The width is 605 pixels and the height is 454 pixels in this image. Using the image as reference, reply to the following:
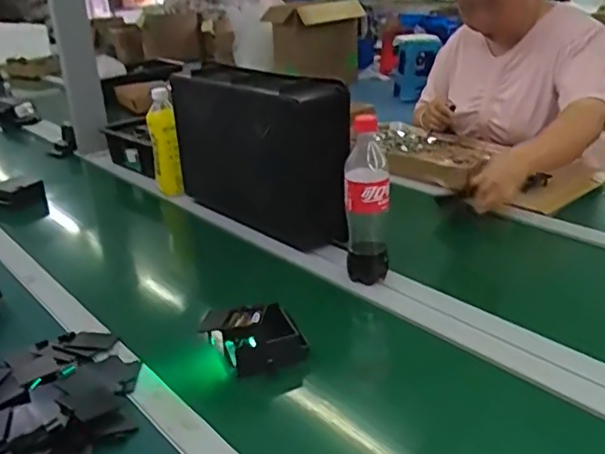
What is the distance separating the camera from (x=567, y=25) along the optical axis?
1338 mm

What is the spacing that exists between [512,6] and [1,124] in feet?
5.679

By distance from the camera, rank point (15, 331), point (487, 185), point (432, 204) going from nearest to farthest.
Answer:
point (15, 331) → point (487, 185) → point (432, 204)

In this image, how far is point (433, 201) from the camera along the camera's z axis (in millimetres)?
1162

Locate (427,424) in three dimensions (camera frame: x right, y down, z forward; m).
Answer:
(0.202, 0.319, 0.982)

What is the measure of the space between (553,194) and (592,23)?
38.7 cm

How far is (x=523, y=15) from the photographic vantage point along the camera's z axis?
138.8 centimetres

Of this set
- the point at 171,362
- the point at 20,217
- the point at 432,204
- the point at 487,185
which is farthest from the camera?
the point at 20,217

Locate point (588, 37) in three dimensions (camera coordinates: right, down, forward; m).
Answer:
(0.628, -0.416, 1.334)

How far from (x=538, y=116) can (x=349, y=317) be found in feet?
2.581

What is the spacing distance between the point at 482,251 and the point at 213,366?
711 mm

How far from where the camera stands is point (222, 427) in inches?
28.98

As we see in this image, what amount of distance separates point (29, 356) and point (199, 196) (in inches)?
21.77

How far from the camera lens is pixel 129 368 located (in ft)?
2.452

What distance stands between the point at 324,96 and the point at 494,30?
0.661 metres

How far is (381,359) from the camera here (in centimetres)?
95.8

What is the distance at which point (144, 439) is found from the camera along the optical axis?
2.067 ft

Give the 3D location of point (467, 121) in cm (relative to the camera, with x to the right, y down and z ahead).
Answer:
(41.5, -26.4, 152.2)

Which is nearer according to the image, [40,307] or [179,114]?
[40,307]

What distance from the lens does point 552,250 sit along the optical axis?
1257 millimetres

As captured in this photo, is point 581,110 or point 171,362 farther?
point 581,110

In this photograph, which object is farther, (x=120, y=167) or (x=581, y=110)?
(x=120, y=167)

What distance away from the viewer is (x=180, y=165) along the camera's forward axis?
4.181 ft
